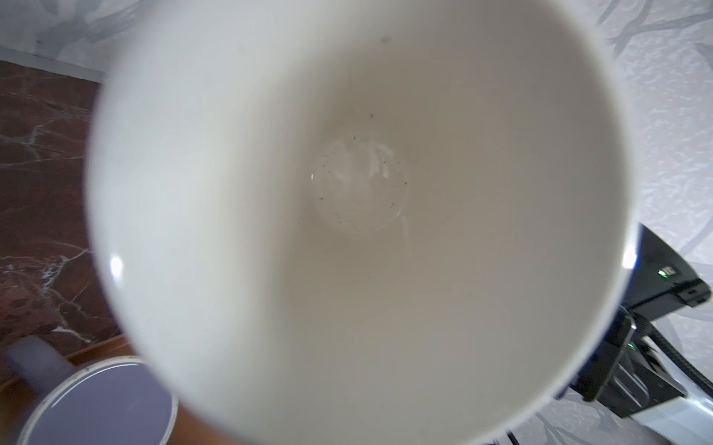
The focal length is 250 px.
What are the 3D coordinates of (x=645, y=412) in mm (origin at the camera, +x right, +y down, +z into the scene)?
(274, 168, 235)

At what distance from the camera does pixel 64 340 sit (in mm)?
216

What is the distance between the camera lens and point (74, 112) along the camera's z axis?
0.294 metres

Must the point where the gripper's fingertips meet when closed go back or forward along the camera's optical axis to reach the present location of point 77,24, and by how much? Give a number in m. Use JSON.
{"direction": "forward", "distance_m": 0.210}

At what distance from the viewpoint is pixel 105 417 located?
0.520ft

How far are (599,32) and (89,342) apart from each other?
2.950ft

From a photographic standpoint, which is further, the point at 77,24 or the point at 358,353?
the point at 77,24

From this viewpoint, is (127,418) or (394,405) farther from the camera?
(127,418)

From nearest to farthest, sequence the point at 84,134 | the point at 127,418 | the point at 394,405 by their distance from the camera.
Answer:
1. the point at 394,405
2. the point at 127,418
3. the point at 84,134

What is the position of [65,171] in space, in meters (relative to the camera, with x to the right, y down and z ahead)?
(-0.309, -0.050, 0.266)

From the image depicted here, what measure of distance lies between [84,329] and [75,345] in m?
0.013

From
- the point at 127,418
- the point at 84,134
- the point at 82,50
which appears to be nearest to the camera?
the point at 127,418

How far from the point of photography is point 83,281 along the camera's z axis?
0.240 metres

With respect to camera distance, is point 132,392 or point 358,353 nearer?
point 358,353

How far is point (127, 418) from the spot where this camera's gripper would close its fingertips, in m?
0.181

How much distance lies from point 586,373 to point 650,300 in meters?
0.095

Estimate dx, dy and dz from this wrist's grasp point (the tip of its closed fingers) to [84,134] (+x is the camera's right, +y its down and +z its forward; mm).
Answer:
(-317, -146, 198)

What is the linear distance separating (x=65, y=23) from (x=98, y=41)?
0.097 ft

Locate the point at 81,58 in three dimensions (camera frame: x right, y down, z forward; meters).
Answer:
(-0.364, -0.204, 0.332)

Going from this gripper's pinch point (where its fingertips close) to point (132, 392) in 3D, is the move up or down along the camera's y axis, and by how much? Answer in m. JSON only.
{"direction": "down", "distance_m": 0.059}

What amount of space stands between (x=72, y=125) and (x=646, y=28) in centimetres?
91.8

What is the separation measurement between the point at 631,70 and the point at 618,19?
95mm

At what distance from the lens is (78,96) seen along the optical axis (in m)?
0.304

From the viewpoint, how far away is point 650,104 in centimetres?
47.7

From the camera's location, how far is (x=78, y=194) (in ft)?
0.872

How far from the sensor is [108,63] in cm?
35.2

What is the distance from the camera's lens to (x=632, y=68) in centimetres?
48.2
